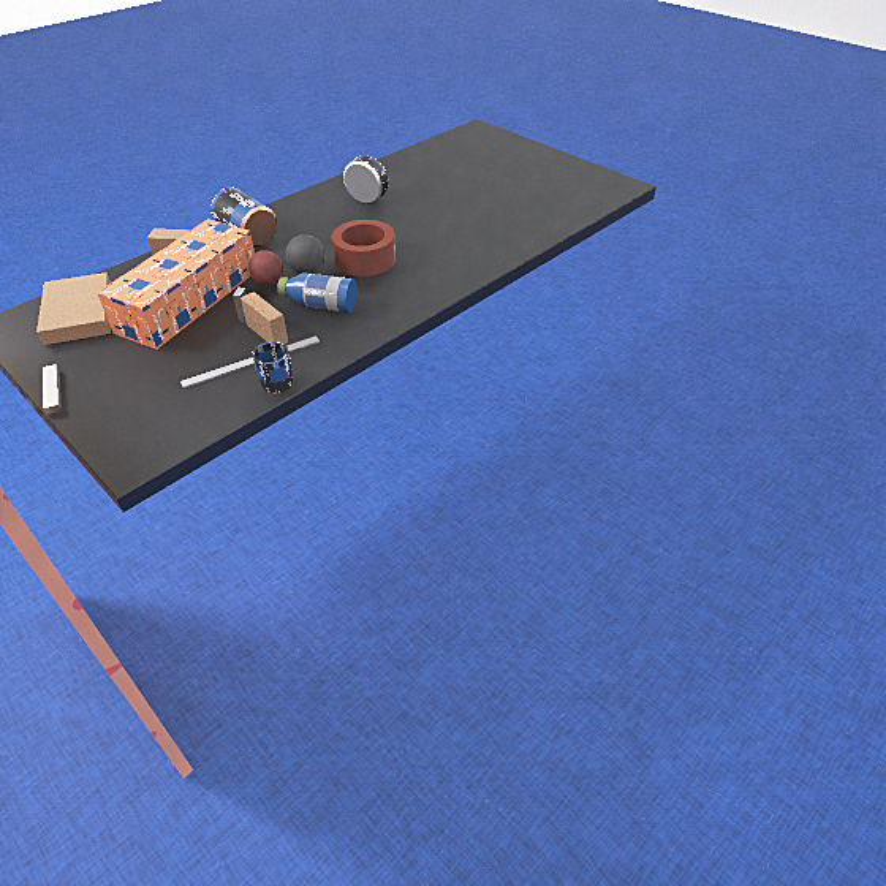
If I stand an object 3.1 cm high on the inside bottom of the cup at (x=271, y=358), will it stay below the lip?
Yes.
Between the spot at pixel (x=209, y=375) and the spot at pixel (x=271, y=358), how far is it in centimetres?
Approximately 9.8 cm.
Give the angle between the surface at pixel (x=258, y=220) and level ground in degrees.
Approximately 89 deg.
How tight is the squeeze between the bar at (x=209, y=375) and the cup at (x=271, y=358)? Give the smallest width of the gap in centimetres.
Approximately 3.5 cm.
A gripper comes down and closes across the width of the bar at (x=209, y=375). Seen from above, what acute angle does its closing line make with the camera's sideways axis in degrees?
Approximately 60 deg.
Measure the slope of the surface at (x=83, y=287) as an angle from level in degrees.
Approximately 0 deg.
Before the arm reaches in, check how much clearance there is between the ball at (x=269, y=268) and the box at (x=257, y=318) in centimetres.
Approximately 7.8 cm.
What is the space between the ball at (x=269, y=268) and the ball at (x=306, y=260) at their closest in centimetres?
Approximately 0.9 cm.
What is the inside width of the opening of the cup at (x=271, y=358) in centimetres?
Approximately 4.4 cm.
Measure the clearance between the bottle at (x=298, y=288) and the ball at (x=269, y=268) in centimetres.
Approximately 2.6 cm.
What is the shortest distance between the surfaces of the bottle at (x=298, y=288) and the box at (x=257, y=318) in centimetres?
Approximately 4.7 cm.
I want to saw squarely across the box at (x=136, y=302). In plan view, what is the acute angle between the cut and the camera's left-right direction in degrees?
Approximately 27 deg.
